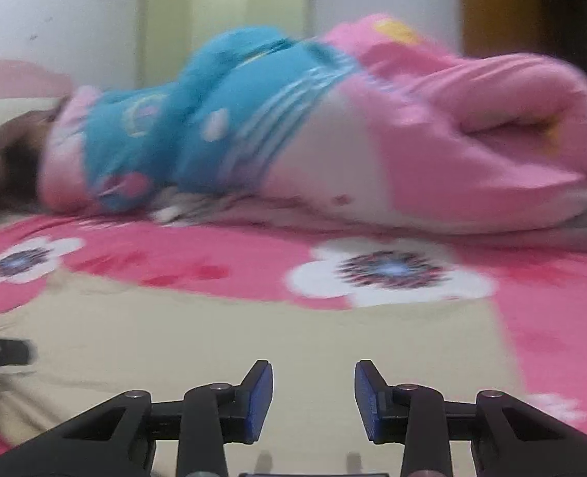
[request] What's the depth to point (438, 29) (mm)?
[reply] About 2252 mm
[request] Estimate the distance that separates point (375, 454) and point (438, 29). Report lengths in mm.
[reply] About 2776 mm
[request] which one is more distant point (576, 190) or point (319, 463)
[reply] Point (576, 190)
